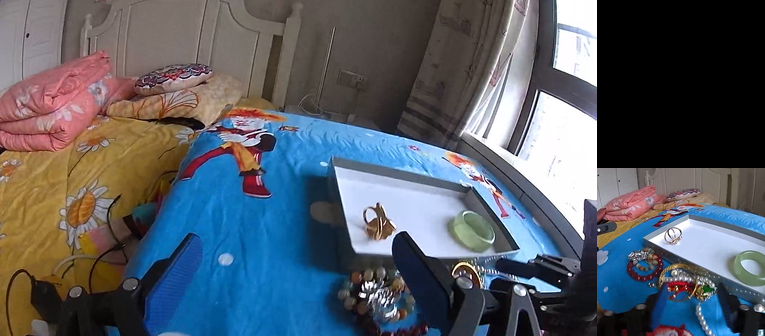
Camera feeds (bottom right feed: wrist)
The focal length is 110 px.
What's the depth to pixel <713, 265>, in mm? Roughly 200 millimetres from the viewpoint.
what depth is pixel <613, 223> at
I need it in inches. Pixel <613, 223> sits about 7 inches away.
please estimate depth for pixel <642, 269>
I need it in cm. 21 centimetres.
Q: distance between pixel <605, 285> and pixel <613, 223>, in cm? They're about 13 centimetres apart.
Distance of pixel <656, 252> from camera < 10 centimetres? No
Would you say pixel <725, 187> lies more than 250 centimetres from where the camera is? No
